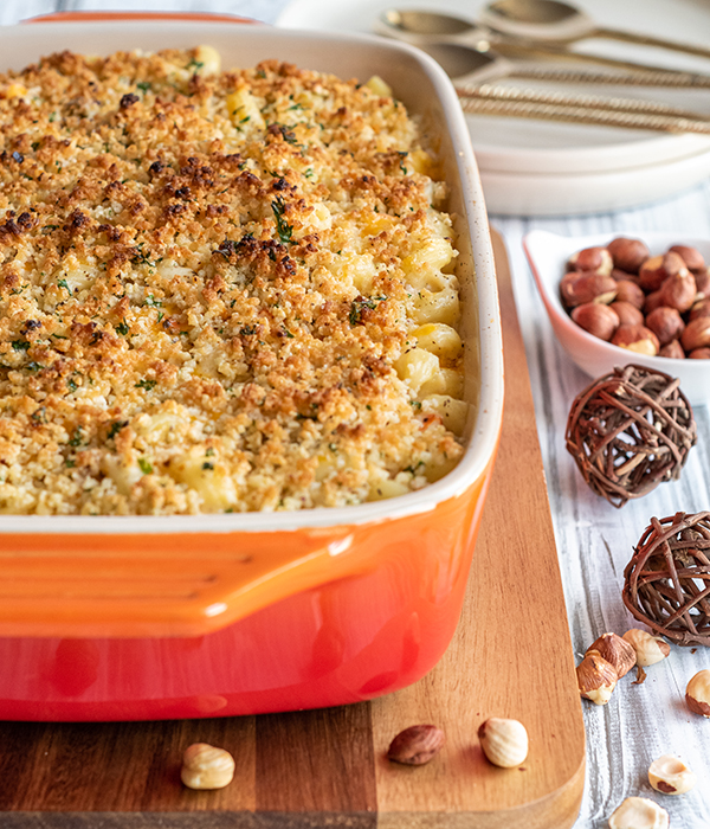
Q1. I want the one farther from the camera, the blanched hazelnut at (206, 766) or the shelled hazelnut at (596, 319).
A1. Looks like the shelled hazelnut.

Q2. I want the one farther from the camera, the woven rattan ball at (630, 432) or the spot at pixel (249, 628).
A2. Looks like the woven rattan ball at (630, 432).

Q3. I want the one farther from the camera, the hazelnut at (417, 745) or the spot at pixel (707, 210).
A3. Looks like the spot at pixel (707, 210).

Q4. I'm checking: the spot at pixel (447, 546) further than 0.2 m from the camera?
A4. yep

